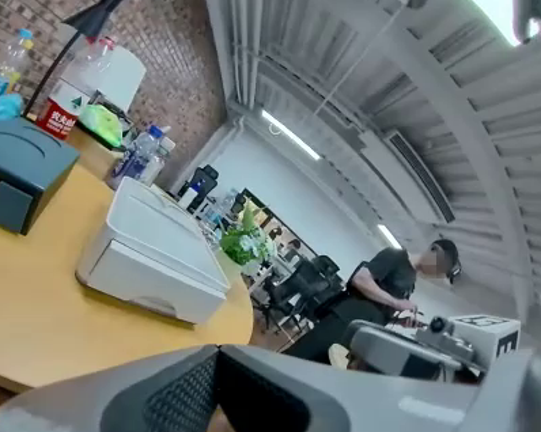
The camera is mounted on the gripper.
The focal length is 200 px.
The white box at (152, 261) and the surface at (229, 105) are 4.1 metres apart.
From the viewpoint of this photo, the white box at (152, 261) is 0.2 metres away.
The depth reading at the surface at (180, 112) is 2.6 metres.
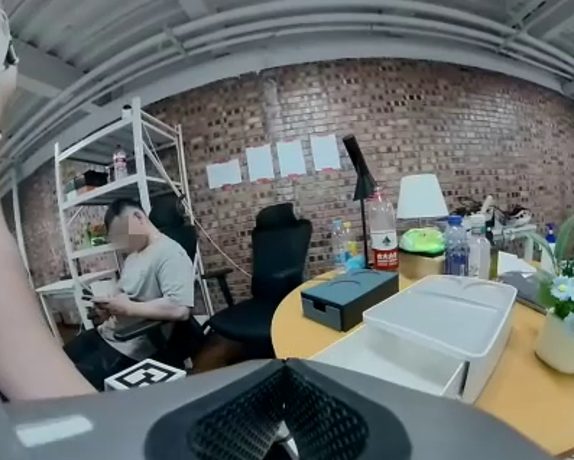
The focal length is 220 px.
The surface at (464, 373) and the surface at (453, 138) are 2.2 metres apart.
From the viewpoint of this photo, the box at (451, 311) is 0.3 metres away.
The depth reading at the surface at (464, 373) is 0.2 metres.
